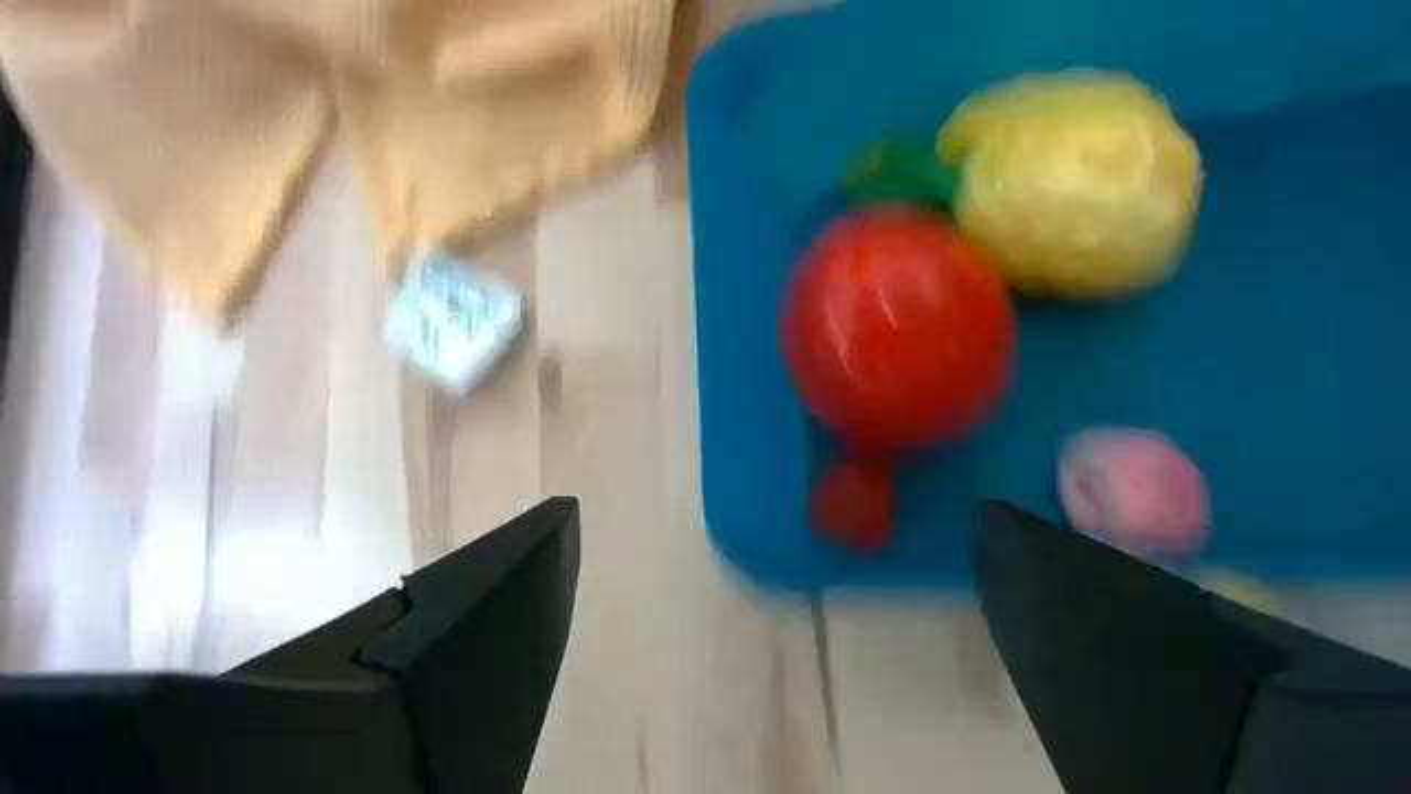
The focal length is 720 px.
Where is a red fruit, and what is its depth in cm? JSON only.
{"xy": [854, 488], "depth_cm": 18.3}
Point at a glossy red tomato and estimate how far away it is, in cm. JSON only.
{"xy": [898, 312], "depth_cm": 16.0}
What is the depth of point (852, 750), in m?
0.192
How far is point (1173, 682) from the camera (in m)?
0.066
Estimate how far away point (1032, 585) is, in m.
0.089
